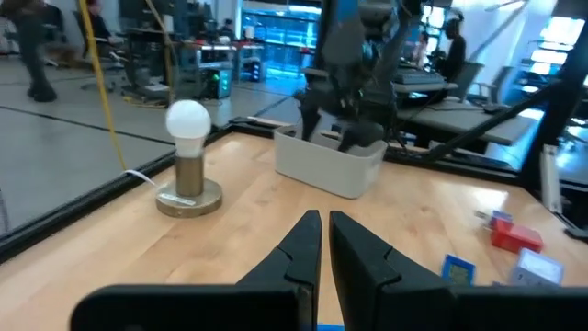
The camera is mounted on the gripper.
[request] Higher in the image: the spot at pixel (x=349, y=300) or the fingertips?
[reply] the fingertips
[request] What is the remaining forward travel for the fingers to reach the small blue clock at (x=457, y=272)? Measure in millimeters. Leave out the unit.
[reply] 199
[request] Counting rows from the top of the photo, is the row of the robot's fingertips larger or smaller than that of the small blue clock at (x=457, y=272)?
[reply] smaller
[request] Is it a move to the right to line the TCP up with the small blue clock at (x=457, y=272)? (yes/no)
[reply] yes
